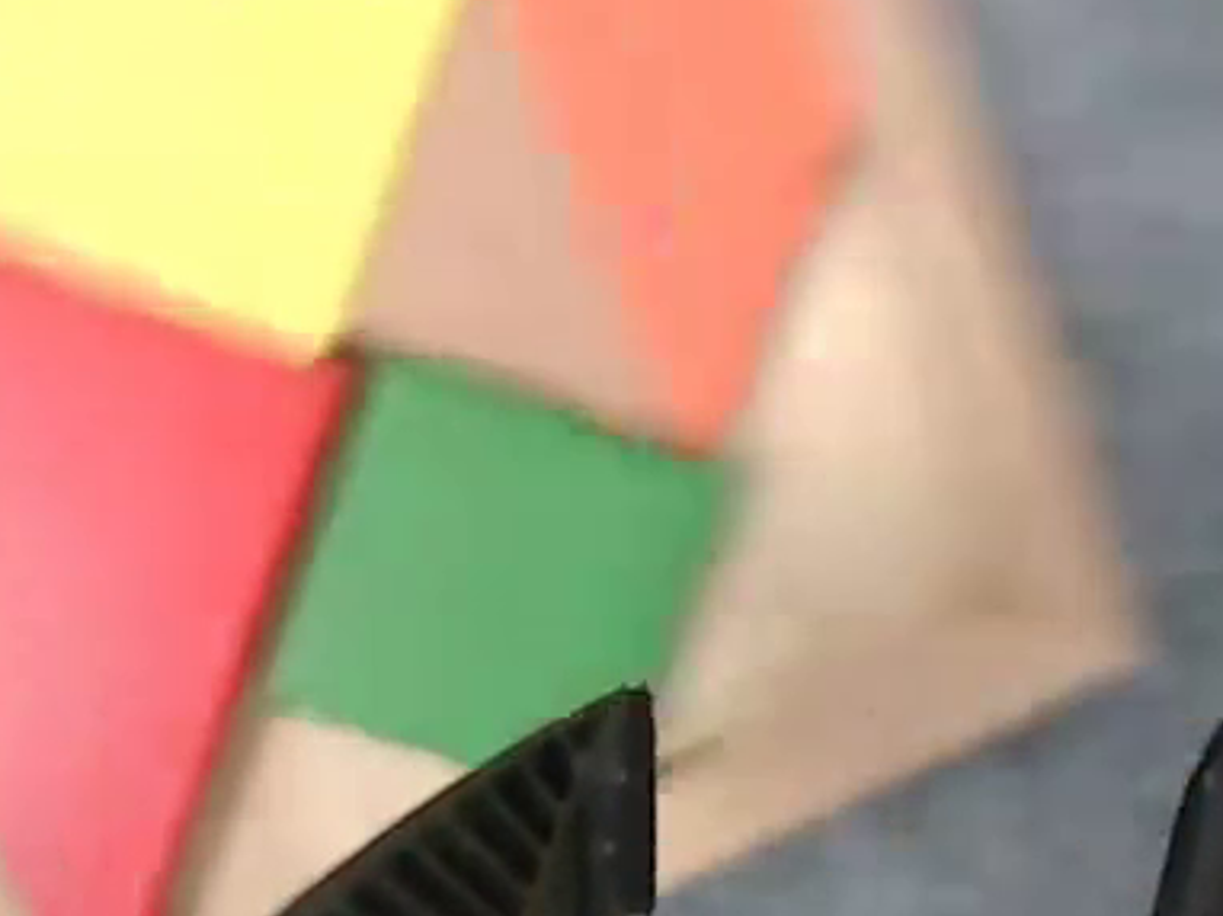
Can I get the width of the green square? 1.4 inches
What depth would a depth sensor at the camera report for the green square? 5.6 inches
